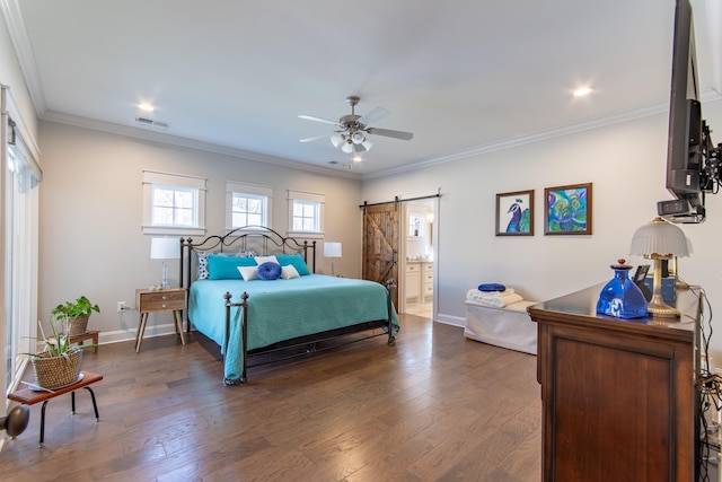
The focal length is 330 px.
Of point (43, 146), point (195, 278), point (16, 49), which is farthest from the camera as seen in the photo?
point (195, 278)

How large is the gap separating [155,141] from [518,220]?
526 centimetres

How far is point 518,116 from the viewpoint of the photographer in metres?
3.93

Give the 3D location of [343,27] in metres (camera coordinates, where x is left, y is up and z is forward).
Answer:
(0.13, 1.54, 2.39)

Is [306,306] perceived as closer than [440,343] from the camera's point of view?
Yes

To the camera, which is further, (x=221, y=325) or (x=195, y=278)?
(x=195, y=278)

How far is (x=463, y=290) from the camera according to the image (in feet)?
17.5

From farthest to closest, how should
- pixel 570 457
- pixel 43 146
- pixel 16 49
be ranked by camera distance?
1. pixel 43 146
2. pixel 16 49
3. pixel 570 457

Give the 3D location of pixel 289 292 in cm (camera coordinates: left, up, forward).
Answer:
(76, -55, 352)

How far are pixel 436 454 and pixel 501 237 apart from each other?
3.51 m

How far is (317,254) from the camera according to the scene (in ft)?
21.2

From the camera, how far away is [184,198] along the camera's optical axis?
5.02 m

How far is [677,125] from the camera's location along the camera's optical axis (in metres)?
1.22

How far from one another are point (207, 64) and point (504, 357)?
4.33 meters

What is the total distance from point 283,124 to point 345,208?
2896 mm

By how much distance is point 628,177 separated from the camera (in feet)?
12.3

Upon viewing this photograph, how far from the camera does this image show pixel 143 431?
7.50 ft

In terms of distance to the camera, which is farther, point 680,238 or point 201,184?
point 201,184

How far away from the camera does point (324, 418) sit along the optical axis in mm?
2496

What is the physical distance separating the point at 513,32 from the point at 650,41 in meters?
1.04

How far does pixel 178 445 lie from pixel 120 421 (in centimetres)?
63

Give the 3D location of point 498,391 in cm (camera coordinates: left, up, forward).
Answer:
(-123, -135, 298)

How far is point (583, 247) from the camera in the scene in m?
4.07
